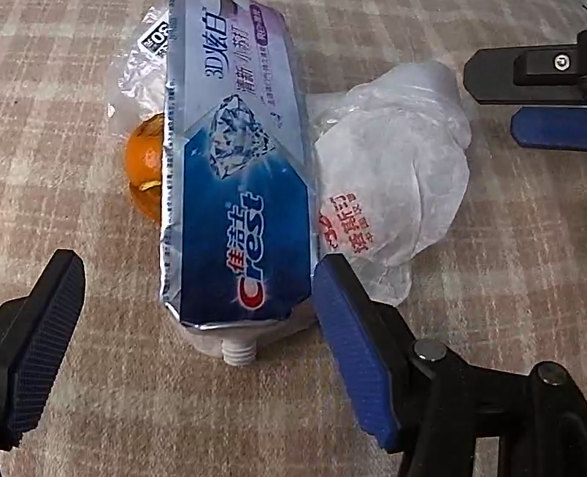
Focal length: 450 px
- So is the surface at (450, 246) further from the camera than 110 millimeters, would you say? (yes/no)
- Yes
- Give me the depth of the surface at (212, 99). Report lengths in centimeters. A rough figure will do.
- 16 centimeters
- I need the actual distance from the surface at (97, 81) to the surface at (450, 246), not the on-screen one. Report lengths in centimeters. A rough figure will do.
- 19 centimeters
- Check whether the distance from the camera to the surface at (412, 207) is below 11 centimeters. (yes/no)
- No
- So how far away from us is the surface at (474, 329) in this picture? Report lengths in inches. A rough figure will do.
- 7 inches
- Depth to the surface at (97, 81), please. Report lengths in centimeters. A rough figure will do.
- 21 centimeters
